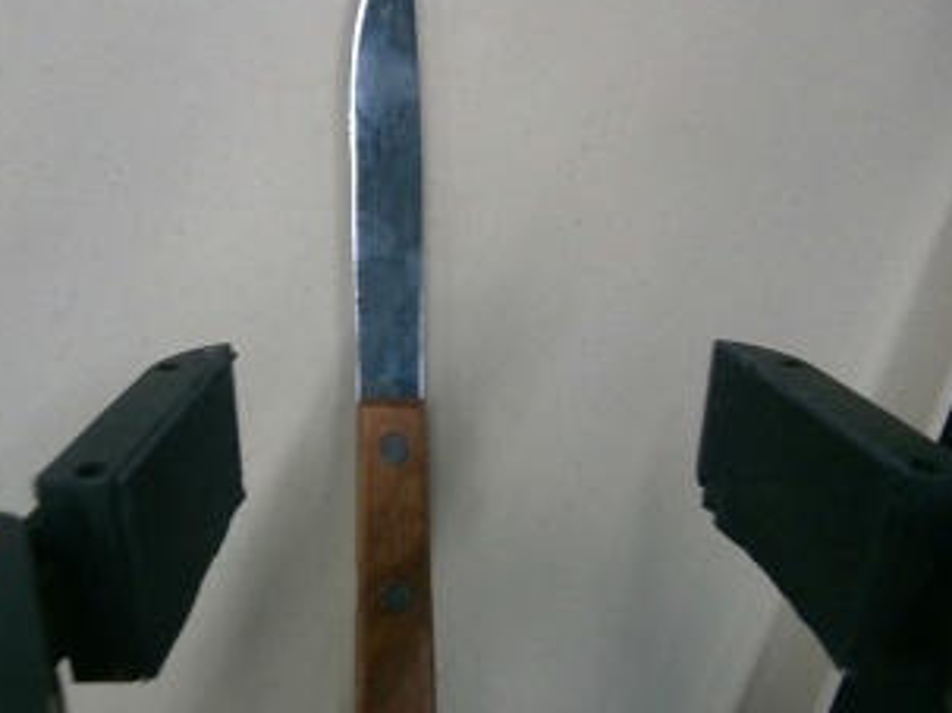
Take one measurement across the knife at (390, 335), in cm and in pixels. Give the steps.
Physical span ≈ 1.3 cm
Endpoints: (355, 336), (421, 335)
Span in pixels = √((421 - 355)² + (336 - 335)²) = 66 px
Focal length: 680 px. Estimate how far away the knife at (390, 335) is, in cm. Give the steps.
Distance = focal length · physical span / span in pixels = 680 · 1.3 / 66 = 13.4 cm
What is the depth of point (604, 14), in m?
0.16
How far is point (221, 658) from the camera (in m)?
0.13
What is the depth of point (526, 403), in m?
0.14
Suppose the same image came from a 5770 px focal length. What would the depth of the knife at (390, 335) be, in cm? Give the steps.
Distance = focal length · physical span / span in pixels = 5770 · 1.3 / 66 = 113.7 cm
